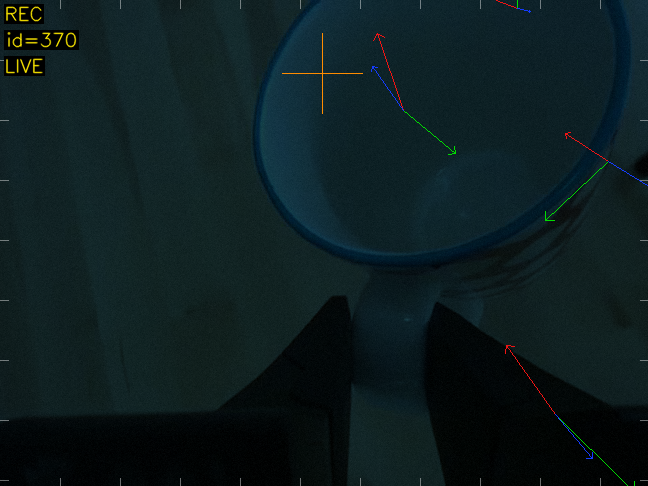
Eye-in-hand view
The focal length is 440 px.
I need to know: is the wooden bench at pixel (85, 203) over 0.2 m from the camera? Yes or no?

yes

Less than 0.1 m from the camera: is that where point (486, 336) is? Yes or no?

yes

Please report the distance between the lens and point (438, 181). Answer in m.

0.142 m

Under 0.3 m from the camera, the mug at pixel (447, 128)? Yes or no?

yes

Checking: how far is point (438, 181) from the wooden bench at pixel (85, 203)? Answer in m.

0.269 m

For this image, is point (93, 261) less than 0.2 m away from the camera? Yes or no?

no

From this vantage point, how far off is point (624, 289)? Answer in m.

0.251 m

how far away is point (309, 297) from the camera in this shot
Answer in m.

0.277 m

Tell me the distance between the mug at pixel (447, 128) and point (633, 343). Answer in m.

0.201 m

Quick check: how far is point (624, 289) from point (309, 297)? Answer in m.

0.190 m

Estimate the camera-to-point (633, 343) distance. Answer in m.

0.243 m

